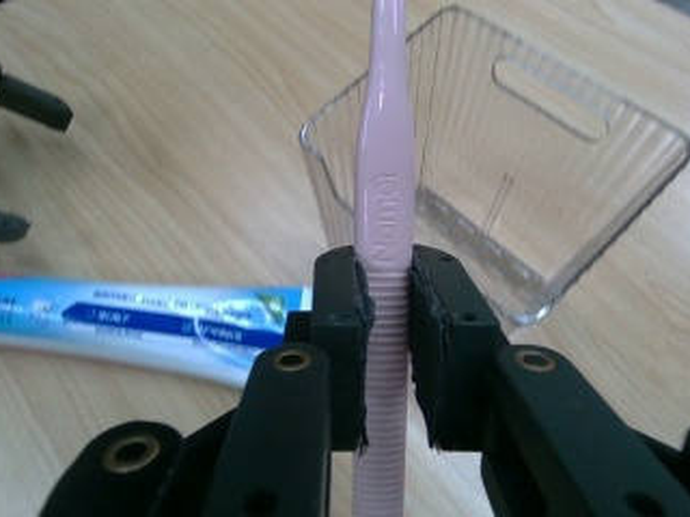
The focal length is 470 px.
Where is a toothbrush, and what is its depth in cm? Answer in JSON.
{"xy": [389, 162], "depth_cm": 9.5}
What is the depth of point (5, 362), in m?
0.254
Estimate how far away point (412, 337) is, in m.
0.097
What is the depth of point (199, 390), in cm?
24.1
